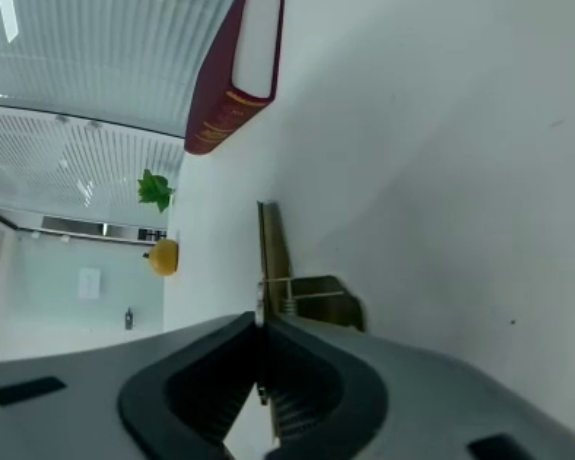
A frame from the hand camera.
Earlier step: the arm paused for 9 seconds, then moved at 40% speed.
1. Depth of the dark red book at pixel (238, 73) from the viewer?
0.156 m
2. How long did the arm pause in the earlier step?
9 seconds
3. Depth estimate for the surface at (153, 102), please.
0.423 m
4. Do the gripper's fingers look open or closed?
Closed or nearly closed
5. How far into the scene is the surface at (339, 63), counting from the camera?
0.118 m
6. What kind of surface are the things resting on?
They are resting on a plain white surface with a few small dark marks.
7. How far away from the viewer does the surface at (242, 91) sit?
0.162 m
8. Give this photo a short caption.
Robot gripper near a book on a white surface
